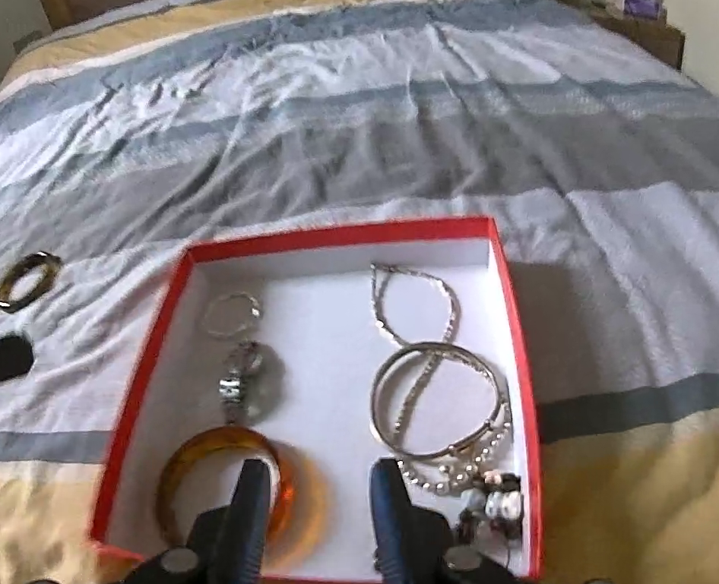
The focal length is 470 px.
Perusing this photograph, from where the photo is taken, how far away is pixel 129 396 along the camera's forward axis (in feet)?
0.748

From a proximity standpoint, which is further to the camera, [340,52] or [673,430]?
[340,52]

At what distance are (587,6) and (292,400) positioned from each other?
1.812 m

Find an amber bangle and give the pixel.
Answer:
(202, 448)

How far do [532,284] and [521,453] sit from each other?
12.0 centimetres

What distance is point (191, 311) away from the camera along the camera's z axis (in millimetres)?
301

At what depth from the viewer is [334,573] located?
7.19 inches

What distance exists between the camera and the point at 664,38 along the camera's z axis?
1.195 metres

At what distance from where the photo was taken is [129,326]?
310 millimetres

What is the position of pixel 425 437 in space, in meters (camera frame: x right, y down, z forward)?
(0.034, 0.072, 0.226)

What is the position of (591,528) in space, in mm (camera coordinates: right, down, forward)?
(112, 106, 178)

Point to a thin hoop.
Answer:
(232, 314)

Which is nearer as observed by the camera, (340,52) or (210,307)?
(210,307)

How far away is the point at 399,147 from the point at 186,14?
1115mm

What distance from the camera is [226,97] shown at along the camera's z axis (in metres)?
0.618

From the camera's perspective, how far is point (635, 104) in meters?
0.459

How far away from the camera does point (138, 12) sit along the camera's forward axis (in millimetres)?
1175

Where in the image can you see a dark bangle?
[27,280]

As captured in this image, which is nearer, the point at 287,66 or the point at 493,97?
the point at 493,97

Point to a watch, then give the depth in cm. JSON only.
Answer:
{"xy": [231, 389], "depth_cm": 25.3}

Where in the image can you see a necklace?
(415,303)

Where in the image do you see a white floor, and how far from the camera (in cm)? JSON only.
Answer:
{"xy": [321, 377], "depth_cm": 25.9}

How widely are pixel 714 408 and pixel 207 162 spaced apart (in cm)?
49.1
